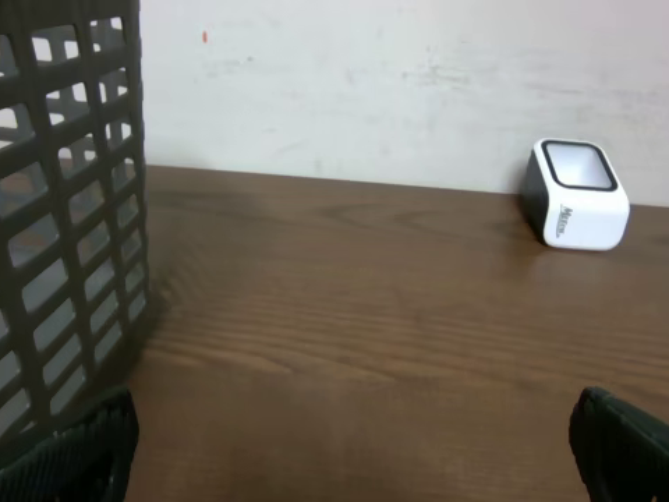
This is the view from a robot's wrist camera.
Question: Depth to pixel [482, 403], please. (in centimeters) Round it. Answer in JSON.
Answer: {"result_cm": 30}

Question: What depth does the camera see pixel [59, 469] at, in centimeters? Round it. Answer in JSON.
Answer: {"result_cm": 7}

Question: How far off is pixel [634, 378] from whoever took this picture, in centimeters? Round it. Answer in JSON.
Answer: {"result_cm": 33}

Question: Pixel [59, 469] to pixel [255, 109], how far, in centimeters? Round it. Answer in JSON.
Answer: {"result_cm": 55}

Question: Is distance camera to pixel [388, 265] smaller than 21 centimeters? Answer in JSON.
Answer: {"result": false}

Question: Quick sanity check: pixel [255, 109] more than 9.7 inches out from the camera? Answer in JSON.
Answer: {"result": true}

